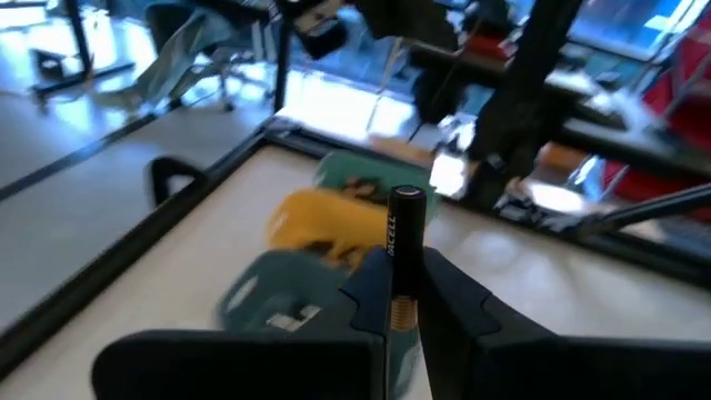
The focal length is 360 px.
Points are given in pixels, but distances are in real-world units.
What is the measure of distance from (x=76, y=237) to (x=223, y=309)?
1.498m

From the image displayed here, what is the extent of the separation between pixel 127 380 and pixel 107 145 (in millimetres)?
2277

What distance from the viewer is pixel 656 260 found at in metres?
0.540

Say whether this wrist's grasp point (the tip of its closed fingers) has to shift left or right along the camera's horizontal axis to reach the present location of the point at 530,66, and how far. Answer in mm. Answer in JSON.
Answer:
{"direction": "right", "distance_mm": 199}

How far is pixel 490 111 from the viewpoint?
19.44 inches

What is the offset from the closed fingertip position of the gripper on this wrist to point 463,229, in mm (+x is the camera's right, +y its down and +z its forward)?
(141, 18, 409)

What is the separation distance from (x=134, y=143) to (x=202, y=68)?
73.8 centimetres

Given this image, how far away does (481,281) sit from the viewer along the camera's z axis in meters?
0.443

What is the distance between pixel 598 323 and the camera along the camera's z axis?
0.427 meters

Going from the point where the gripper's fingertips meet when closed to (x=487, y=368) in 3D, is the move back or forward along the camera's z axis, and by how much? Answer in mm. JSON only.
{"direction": "back", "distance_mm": 52}

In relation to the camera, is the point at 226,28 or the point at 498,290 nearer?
the point at 498,290

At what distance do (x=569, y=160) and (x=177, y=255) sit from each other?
253.9 centimetres

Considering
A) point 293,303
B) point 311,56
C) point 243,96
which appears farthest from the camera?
point 243,96

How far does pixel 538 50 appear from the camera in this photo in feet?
1.386

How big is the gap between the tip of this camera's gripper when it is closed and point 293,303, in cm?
26.2

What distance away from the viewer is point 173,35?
2.093m

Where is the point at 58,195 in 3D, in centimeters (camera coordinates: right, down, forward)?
(-130.1, -3.7, 154.0)

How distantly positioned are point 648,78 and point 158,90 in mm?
2912

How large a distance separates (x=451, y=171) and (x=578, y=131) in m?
0.409

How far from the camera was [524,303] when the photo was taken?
42.7 centimetres

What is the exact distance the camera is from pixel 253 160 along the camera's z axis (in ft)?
1.778

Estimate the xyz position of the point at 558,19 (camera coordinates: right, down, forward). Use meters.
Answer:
(0.224, -0.207, 0.400)

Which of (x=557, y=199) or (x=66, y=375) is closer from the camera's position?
(x=66, y=375)

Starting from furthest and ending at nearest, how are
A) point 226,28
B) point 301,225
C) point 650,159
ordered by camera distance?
point 226,28, point 650,159, point 301,225

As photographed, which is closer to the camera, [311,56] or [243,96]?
[311,56]

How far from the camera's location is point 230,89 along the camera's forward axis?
8.560ft

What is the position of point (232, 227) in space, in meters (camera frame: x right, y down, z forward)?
(-0.148, 0.028, 0.422)
